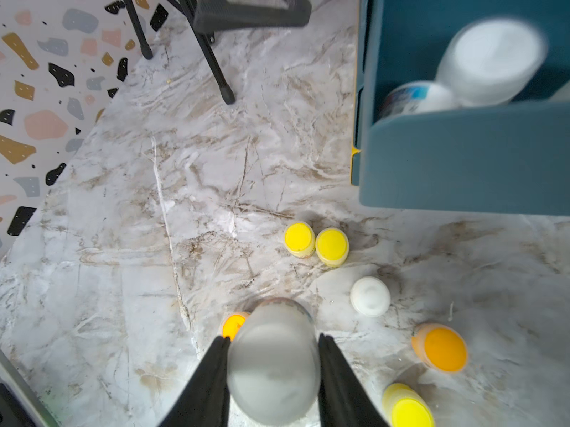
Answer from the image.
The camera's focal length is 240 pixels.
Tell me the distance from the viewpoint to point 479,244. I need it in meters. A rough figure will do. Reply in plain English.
From where the picture was taken, point 479,244 is about 0.25 metres away.
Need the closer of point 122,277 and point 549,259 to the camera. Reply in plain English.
Comparing point 122,277 and point 549,259, the smaller distance from the camera belongs to point 549,259.
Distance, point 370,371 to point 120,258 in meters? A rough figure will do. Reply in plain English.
The direct distance between point 370,371 and point 120,258 works out to 0.34 metres.
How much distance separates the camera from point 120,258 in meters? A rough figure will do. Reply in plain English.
The z-distance from the camera to point 120,258 is 0.33 metres.
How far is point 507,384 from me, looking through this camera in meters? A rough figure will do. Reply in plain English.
The z-distance from the camera to point 507,384 is 0.21 metres.
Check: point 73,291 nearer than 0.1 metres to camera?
no
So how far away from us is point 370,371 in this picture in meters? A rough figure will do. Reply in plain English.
The camera is separated from point 370,371 by 0.23 metres.
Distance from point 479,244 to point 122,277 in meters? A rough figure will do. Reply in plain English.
A straight line from point 122,277 to point 479,244 would be 0.43 metres long.
